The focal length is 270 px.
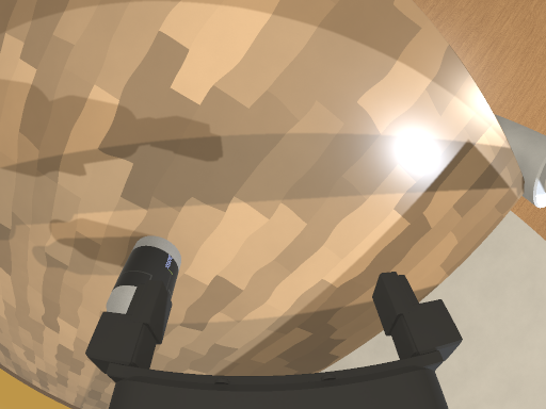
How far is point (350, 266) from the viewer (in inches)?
10.50

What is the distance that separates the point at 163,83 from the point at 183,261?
161 mm

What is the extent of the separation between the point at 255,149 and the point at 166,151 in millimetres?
68

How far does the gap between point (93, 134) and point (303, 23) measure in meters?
0.179

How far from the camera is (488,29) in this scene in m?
0.637

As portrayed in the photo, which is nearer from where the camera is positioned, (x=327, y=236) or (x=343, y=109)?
(x=343, y=109)

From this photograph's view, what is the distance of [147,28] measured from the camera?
0.487ft

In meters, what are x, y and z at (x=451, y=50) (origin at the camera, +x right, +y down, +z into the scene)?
(0.146, -0.126, 0.165)

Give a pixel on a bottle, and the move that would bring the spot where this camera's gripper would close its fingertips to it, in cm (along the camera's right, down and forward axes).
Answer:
(144, 266), offset (-10.1, 0.7, 7.2)

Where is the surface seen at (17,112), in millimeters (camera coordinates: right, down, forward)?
(-230, -83, 159)

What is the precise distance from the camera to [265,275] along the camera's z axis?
0.263 m

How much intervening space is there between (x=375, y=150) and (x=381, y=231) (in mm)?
83

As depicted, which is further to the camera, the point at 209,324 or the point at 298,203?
the point at 209,324

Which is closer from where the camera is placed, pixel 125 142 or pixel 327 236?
pixel 125 142

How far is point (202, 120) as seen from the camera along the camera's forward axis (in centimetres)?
18.6

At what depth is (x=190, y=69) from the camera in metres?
0.167

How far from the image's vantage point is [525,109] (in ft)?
2.593

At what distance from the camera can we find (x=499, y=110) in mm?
797
